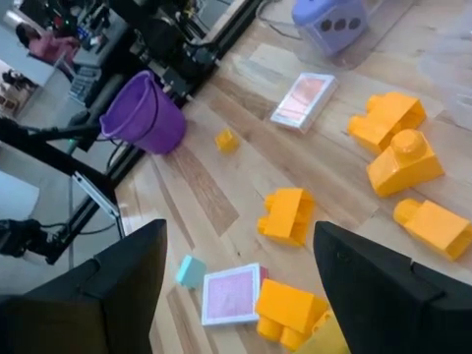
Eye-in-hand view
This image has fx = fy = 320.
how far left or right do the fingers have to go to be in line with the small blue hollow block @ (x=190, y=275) left: 1.7 inches
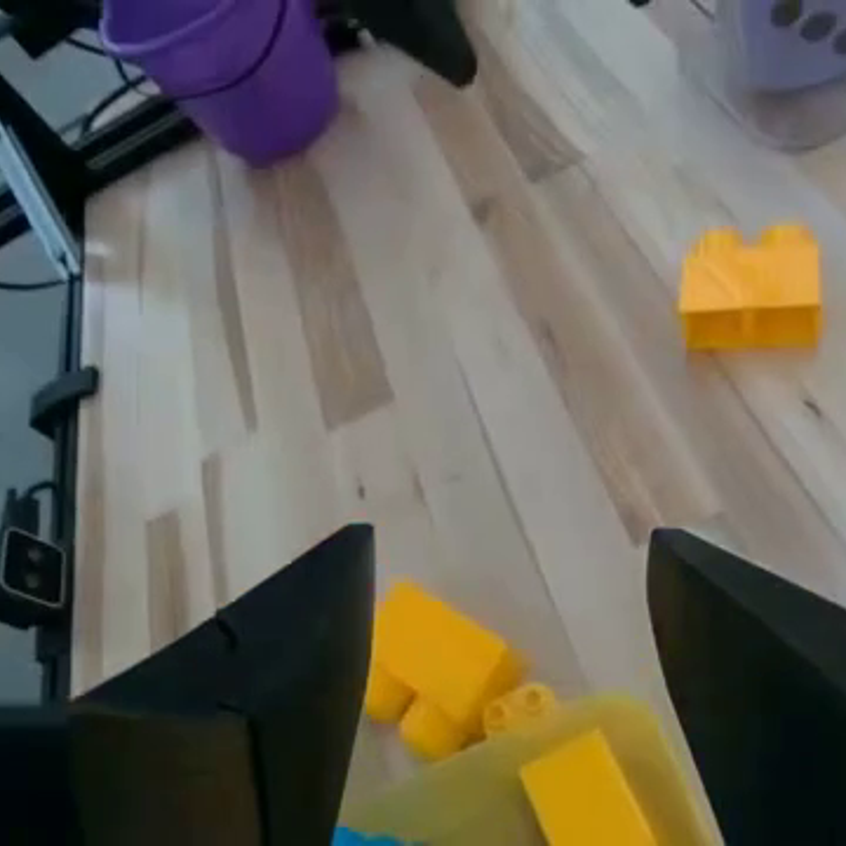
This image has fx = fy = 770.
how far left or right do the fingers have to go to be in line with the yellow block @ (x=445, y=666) left: 0.4 inches
